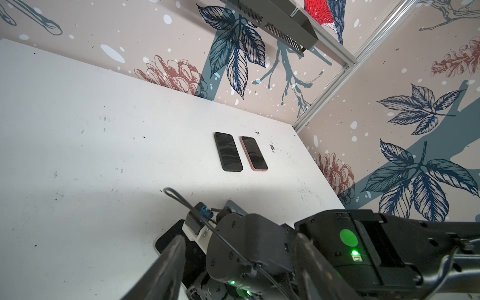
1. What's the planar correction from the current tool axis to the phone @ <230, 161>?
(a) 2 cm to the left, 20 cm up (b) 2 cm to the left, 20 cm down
b
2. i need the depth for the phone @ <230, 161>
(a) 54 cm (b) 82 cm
a
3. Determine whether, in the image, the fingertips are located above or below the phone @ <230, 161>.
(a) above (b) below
b
